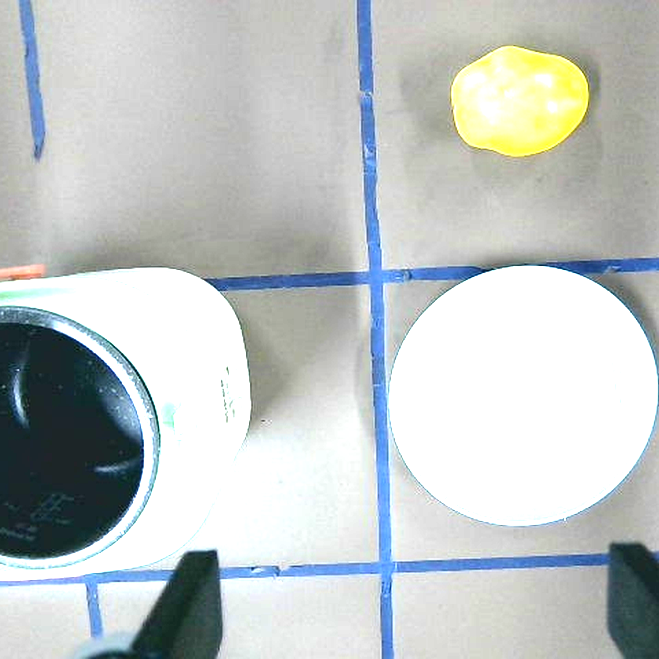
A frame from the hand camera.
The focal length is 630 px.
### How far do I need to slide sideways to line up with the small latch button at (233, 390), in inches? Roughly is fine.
4 inches left

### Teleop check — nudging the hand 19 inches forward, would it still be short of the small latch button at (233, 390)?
no

